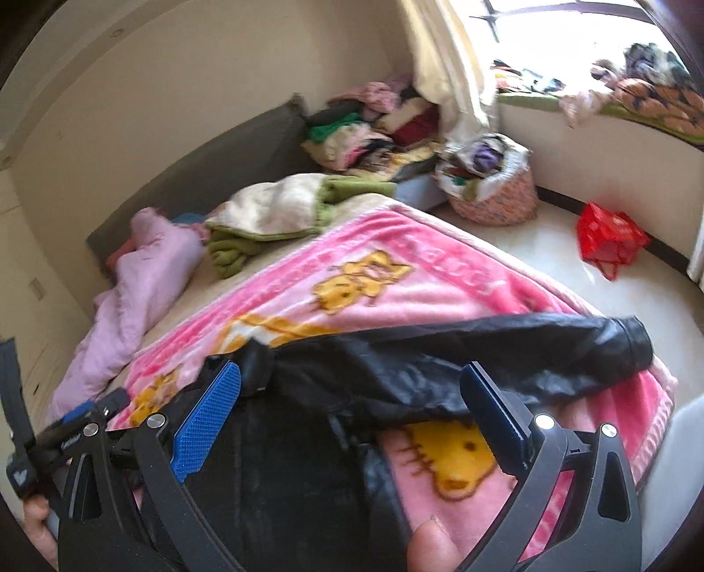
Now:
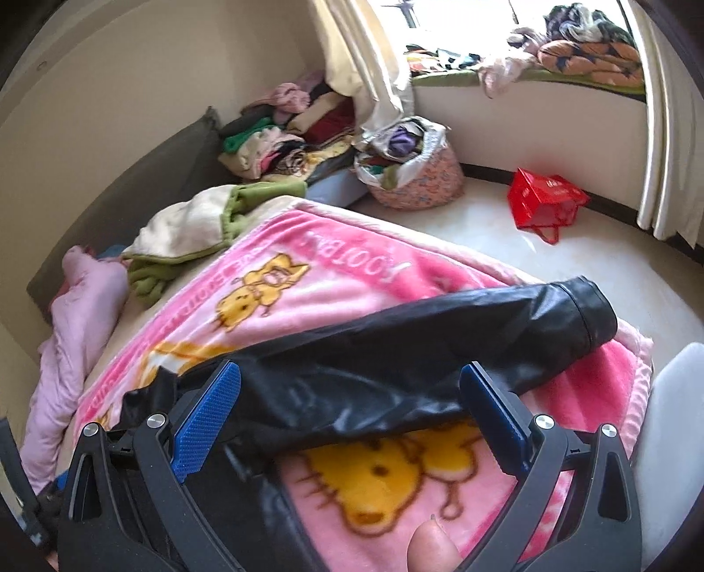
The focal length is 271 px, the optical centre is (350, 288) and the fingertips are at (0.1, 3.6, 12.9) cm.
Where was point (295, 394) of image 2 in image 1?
[407, 376]
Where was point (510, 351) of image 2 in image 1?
[577, 365]
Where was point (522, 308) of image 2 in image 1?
[590, 334]
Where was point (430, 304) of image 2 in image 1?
[522, 319]
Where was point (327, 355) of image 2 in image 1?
[438, 348]
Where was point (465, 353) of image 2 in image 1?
[547, 361]
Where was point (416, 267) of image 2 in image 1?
[510, 286]
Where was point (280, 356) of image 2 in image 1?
[393, 343]
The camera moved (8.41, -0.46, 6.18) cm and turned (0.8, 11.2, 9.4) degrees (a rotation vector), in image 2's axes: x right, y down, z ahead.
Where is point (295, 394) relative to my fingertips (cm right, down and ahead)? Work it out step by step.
In image 1: (407, 376)
Lens distortion: too large to triangulate
Depth by eye: about 26.6 cm
Right of the camera: about -5.7 cm
Down from the camera: about 11.1 cm
Offset = (right, down, depth) - fingertips = (-5.7, 11.1, 26.6) - (0.1, 3.6, 12.9) = (-5.8, 7.5, 13.7) cm
Would closing now pinch that exact spot? no
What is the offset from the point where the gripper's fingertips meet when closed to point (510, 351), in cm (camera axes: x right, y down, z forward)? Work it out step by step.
In image 1: (577, 365)
Lens distortion: too large to triangulate
Depth by eye: about 20.7 cm
Right of the camera: about 14.4 cm
Down from the camera: about 5.6 cm
Offset = (right, down, depth) - fingertips = (14.4, 5.6, 20.7) - (0.1, 3.6, 12.9) = (14.3, 2.0, 7.8) cm
Would closing now pinch that exact spot? no
